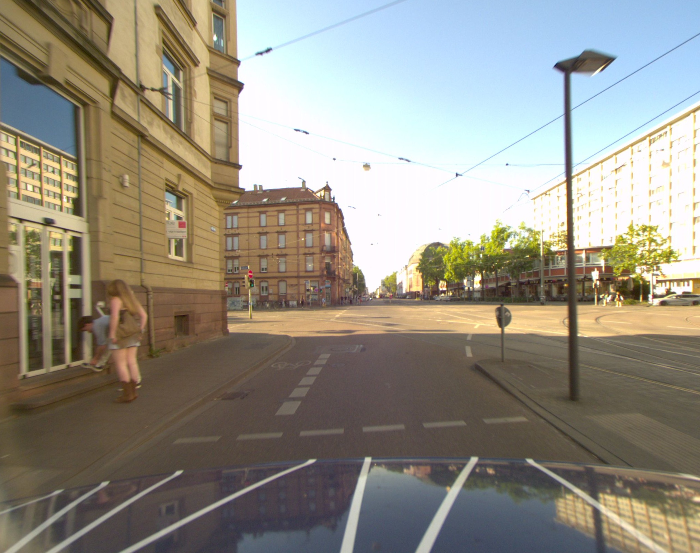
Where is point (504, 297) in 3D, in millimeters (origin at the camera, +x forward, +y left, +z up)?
(65010, -32901, -4610)

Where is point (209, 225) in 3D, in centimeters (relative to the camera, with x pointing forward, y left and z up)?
(1152, 492, 175)

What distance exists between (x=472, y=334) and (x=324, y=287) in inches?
1449

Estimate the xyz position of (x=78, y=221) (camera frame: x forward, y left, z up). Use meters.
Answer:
(5.53, 4.44, 0.87)

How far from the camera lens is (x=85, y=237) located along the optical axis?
549cm

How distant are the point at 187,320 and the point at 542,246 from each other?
45.8m

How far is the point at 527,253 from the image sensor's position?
48.7 m

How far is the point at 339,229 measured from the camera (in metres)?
55.7

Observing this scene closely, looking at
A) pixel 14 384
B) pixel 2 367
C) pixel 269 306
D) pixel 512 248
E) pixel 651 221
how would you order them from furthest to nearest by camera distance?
pixel 651 221
pixel 512 248
pixel 269 306
pixel 14 384
pixel 2 367

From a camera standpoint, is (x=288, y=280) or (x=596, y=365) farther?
(x=288, y=280)

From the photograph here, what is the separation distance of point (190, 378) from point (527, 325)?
2004 cm

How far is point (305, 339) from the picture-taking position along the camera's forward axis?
1222cm

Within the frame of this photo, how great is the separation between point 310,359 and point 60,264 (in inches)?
212

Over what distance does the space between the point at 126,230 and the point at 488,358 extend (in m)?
9.78

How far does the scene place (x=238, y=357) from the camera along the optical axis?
868cm

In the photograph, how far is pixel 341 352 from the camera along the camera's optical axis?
9102mm

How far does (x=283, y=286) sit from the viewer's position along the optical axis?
51.7 m

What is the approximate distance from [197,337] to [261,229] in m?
44.1

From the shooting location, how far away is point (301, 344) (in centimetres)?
1112

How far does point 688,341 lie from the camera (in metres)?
12.0

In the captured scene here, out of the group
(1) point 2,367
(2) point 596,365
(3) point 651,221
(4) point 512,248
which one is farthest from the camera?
(3) point 651,221

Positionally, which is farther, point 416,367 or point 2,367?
point 416,367

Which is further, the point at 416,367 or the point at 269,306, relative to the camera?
the point at 269,306
